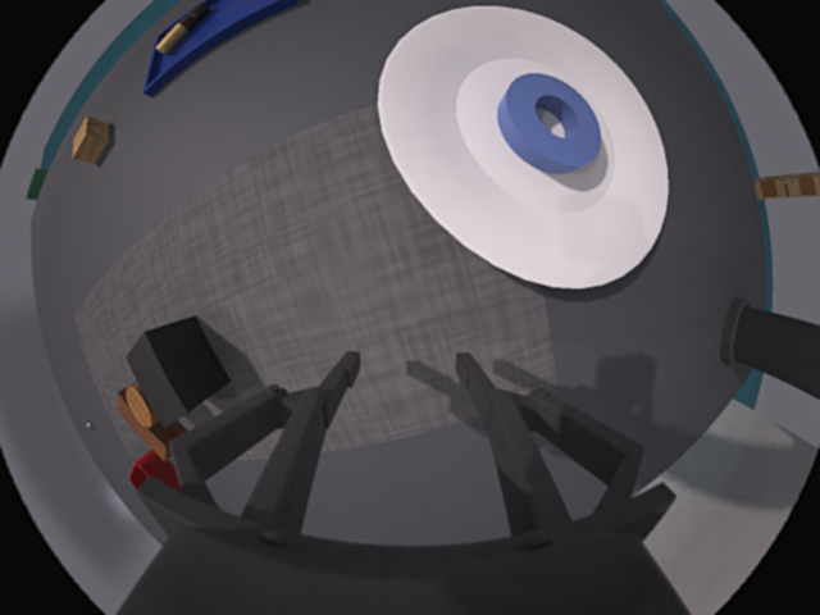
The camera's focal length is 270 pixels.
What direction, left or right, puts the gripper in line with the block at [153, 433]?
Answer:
From the hand's current position, the block at [153, 433] is to the left.
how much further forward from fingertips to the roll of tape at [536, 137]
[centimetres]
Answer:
The gripper's remaining advance to be level with the roll of tape at [536, 137] is 1.0cm.
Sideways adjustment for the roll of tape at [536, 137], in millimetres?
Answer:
Relative to the jaws, the side-to-side position of the roll of tape at [536, 137] is 73mm right.
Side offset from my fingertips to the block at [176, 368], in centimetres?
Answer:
Seen from the wrist camera, the block at [176, 368] is offset from the fingertips by 14.7cm left.
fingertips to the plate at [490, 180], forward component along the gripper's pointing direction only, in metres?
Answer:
The remaining forward travel before the fingers are even with the plate at [490, 180] is 0.028m.
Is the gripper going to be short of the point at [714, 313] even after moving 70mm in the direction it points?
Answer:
No.
